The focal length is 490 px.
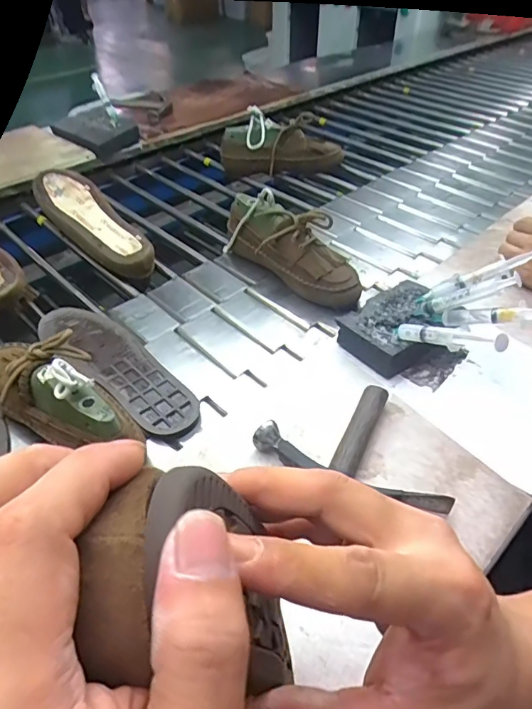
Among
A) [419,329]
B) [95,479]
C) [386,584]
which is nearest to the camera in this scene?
[95,479]

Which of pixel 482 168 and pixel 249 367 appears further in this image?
pixel 482 168

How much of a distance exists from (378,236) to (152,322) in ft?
1.36

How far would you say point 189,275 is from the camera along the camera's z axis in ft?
2.46

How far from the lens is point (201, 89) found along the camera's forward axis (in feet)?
4.53

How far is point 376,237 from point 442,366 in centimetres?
36.9

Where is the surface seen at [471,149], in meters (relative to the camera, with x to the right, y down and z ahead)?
(0.487, -0.487, 1.164)

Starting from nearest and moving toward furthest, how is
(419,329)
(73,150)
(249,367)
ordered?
(419,329) < (249,367) < (73,150)

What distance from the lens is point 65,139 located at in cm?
103.6

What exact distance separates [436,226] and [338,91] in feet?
2.59

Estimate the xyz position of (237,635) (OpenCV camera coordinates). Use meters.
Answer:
(-0.007, 0.067, 0.116)

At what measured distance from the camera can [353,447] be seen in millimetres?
435

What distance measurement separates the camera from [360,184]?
1.01 meters

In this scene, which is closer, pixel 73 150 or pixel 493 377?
pixel 493 377

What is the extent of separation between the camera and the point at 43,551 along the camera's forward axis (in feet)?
0.38

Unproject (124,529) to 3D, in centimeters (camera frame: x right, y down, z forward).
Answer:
(-3.9, 4.8, 13.5)

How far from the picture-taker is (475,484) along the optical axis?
42.9 centimetres

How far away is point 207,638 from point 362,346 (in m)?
0.43

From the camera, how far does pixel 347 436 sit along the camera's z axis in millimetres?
439

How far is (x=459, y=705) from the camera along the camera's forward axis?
17.4 cm

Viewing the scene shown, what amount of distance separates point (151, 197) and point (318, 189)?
0.33m

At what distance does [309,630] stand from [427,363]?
11.86 inches
